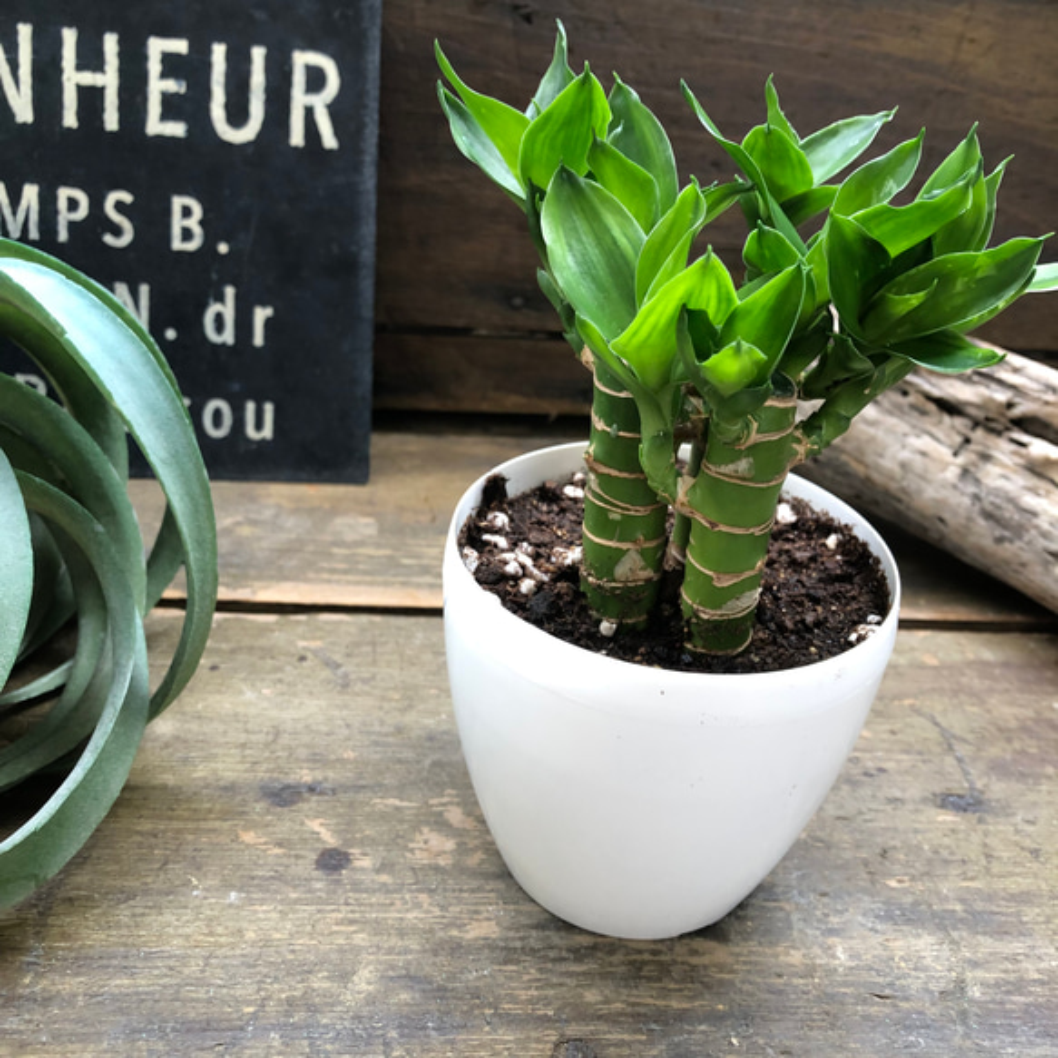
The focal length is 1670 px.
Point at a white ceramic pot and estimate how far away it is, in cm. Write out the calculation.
Position in the image: (645, 750)
Edges: (452, 699), (822, 797)
Span in the image = sqrt((822 - 452)^2 + (797 - 699)^2) = 383 px
Actual span: about 10.7 cm
Distance from the camera = focal length * actual span / span in the image = 1670 * 10.7 / 383 = 46.7 cm
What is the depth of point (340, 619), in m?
0.655
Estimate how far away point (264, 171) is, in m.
0.699
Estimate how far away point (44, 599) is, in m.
0.593
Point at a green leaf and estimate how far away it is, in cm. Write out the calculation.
Position in the image: (959, 289)
Edges: (866, 331), (1042, 247)
Span in the image = sqrt((1042 - 866)^2 + (331 - 247)^2) = 195 px
Actual span: about 4.8 cm
Distance from the camera = focal length * actual span / span in the image = 1670 * 4.8 / 195 = 41.1 cm
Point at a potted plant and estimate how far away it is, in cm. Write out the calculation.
Position in the image: (699, 467)
Edges: (605, 931), (772, 89)
Span in the image = sqrt((772 - 605)^2 + (931 - 89)^2) = 858 px
Actual span: about 23.1 cm
Distance from the camera = focal length * actual span / span in the image = 1670 * 23.1 / 858 = 45.0 cm
